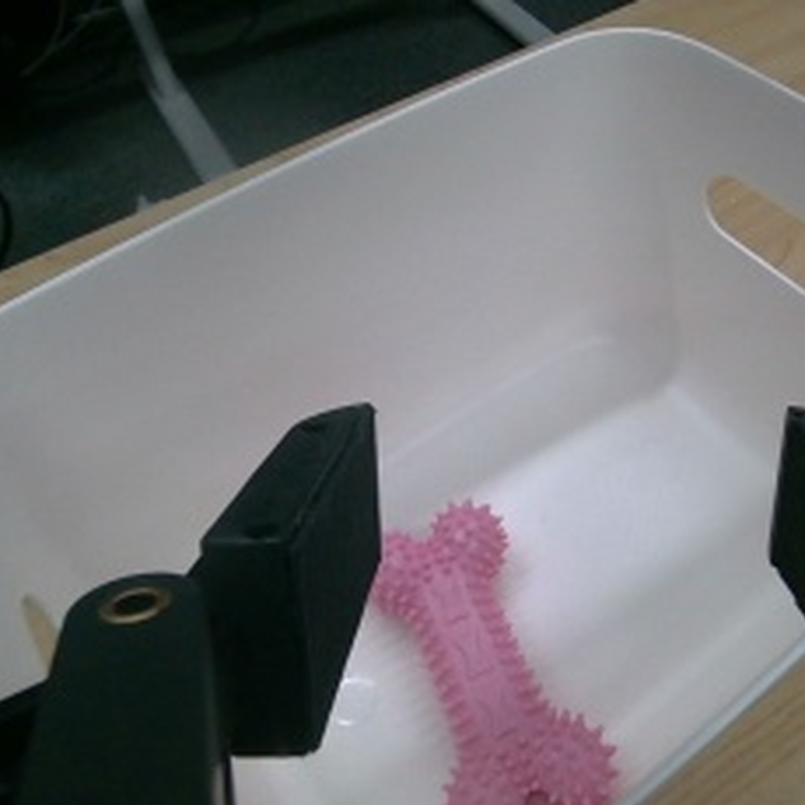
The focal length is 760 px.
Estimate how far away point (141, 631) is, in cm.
6.2
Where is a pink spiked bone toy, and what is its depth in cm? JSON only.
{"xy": [491, 684], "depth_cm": 25.0}
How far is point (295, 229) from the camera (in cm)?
23.1
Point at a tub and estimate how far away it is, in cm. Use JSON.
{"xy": [498, 264], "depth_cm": 30.4}
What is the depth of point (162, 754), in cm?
5.1
